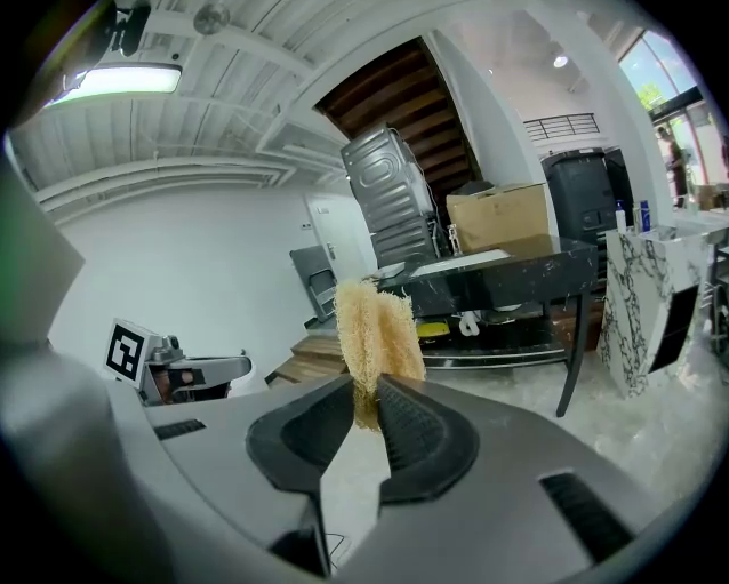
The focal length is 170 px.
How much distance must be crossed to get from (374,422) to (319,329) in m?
2.32

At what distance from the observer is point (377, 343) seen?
109 mm

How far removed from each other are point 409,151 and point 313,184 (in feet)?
7.68

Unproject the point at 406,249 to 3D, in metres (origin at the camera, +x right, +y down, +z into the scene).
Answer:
(0.344, -0.349, 1.382)

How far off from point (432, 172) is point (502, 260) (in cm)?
252.9

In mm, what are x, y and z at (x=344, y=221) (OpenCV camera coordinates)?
(-441, -1557, 3625)

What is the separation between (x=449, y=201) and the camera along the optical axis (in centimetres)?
122.7

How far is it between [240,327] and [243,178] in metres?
1.95

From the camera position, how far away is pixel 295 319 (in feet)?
7.77

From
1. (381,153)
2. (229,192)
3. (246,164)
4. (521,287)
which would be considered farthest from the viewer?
(229,192)

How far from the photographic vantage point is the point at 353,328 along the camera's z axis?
0.354 feet

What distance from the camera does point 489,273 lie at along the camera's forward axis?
0.50 meters

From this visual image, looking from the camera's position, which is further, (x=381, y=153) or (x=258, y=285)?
(x=258, y=285)

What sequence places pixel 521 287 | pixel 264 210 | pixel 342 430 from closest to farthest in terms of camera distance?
1. pixel 342 430
2. pixel 521 287
3. pixel 264 210

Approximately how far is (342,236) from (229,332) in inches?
105.30

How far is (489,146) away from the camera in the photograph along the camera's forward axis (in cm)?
122.2

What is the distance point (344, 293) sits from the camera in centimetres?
11.0

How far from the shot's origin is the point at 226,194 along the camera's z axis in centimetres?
175.4

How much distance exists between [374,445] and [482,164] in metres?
3.25

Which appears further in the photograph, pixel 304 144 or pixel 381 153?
pixel 304 144

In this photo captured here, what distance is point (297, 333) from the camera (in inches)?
92.51

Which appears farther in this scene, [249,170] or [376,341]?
[249,170]

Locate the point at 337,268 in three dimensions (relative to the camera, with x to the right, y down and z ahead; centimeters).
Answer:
(-50.9, -45.5, 323.7)
